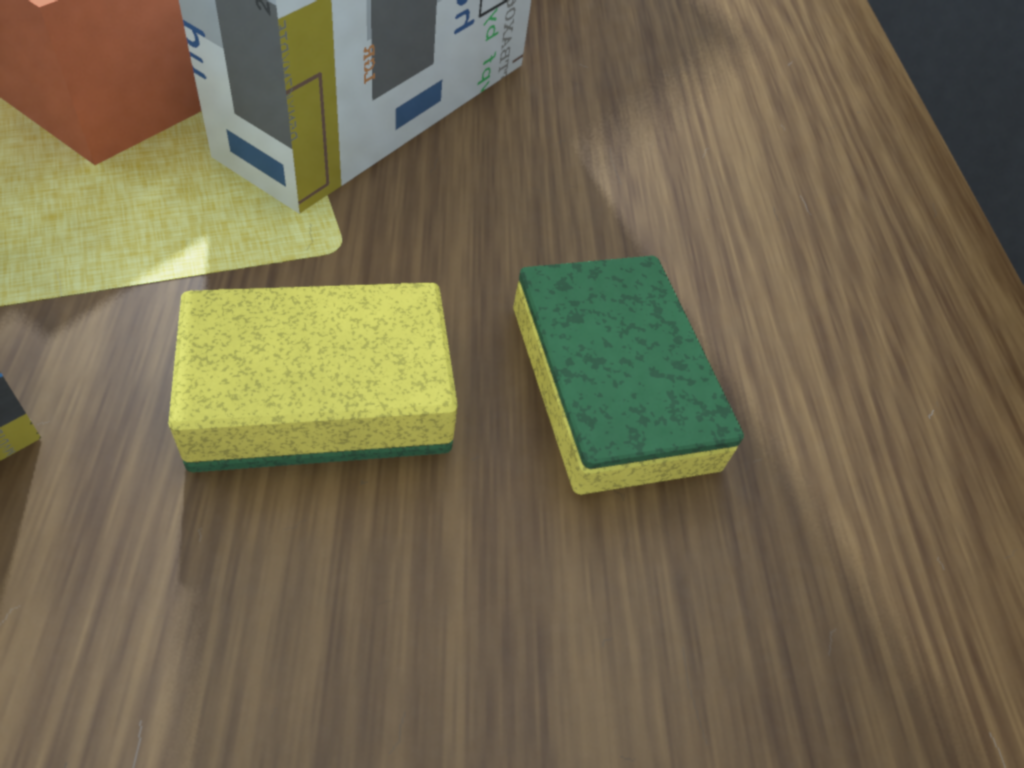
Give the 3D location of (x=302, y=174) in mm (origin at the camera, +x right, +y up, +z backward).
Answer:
(-92, 92, -352)

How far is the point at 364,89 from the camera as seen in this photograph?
0.35 m

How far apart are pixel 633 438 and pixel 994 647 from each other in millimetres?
145

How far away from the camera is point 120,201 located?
0.36 meters

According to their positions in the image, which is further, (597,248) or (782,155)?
(782,155)

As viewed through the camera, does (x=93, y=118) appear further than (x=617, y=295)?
Yes

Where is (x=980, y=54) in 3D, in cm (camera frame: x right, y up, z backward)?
(25.8, 18.2, -44.4)

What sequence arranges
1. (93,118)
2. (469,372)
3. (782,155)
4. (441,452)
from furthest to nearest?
(782,155) > (93,118) > (469,372) > (441,452)

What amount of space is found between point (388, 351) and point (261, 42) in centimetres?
13.0

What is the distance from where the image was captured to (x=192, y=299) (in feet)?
0.96

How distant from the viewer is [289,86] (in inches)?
12.44

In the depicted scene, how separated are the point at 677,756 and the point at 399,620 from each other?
9.6 cm

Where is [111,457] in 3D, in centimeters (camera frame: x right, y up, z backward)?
(-14.1, -2.6, -28.3)

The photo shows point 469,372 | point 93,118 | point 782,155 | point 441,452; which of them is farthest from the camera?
point 782,155

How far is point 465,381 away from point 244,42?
0.515 feet

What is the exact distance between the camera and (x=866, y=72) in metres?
0.51

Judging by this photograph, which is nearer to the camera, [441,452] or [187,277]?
[441,452]

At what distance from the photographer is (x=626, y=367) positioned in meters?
0.30

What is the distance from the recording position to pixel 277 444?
27.7 cm

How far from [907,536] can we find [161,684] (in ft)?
0.87

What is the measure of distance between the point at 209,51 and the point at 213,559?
0.676ft

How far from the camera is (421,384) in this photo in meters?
0.28

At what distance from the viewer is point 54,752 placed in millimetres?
226
